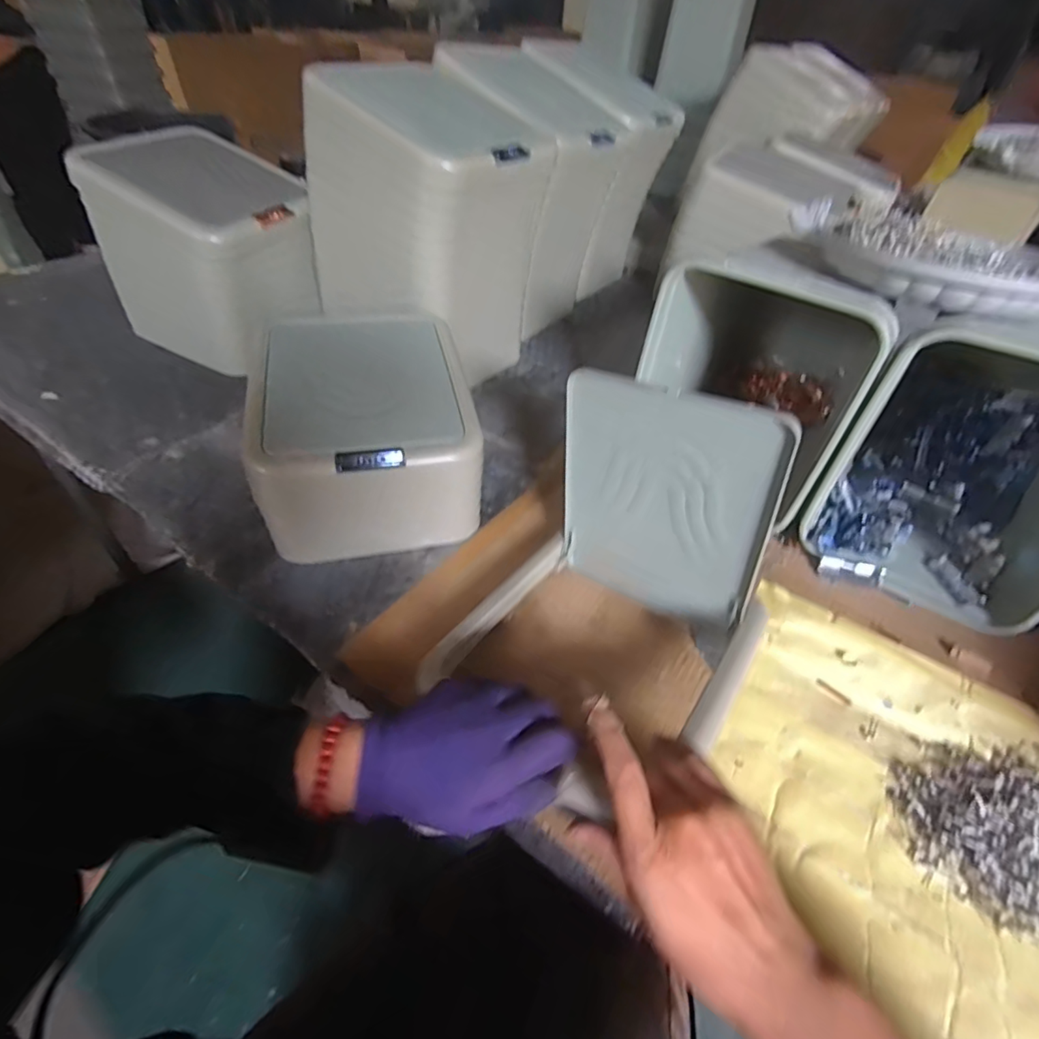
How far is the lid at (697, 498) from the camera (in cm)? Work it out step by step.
Opposite edges: (565, 395), (798, 447)
True span ≈ 20.0 cm
Apparent span = √((798 − 565)² + (447 − 395)²) = 239 px
Focal length ≈ 530 px
Distance = focal length × true span / apparent span = 530 × 20.0 / 239 = 44.4 cm
